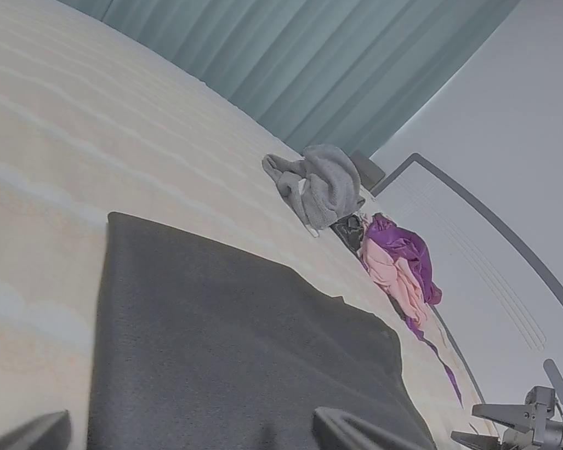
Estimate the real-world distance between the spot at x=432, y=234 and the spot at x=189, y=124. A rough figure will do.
About 119 cm.
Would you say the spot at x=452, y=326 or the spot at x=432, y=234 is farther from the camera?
The spot at x=432, y=234.
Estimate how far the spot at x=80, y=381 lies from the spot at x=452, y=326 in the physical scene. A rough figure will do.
About 120 cm.
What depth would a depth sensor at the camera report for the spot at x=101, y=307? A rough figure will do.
About 10 cm.
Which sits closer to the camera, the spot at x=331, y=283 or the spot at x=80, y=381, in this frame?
The spot at x=80, y=381.
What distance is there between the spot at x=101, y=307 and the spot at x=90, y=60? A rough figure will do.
About 44 cm.
